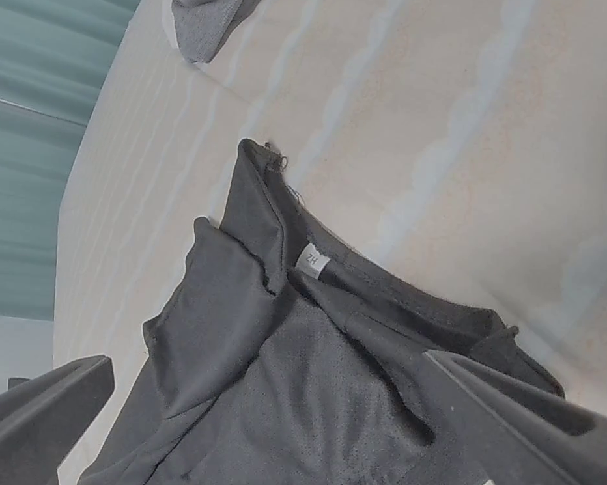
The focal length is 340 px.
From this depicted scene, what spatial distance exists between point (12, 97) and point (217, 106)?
61.54 inches

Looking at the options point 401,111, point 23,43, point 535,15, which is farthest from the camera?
point 23,43

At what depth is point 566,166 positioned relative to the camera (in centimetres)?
10.7

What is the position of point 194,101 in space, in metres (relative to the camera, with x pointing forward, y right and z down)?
(0.339, -0.119, -0.155)

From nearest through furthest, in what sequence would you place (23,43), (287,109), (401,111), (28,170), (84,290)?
(401,111)
(287,109)
(84,290)
(23,43)
(28,170)

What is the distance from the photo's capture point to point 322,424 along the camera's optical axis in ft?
0.50

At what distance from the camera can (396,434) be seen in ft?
0.42

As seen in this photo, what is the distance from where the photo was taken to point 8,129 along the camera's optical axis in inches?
46.62

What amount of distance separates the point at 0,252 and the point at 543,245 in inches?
94.69

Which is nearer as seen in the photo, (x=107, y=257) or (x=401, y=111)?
(x=401, y=111)

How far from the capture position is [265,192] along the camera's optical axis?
0.665 ft

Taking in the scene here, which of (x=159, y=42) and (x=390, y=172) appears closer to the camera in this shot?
(x=390, y=172)

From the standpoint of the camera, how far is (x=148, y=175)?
16.20 inches

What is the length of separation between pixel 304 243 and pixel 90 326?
0.52 metres

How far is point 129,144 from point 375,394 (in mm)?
552

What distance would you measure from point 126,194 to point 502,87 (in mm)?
502

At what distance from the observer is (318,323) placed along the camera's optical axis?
0.557 ft

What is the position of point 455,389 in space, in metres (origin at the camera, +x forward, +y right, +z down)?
(0.080, 0.038, 0.037)

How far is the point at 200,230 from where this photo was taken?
0.876 ft

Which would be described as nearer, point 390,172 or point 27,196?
point 390,172

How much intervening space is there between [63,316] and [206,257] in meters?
0.78

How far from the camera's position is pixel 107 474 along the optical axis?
1.050 ft

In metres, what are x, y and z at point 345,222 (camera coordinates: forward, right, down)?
(0.179, 0.022, -0.010)
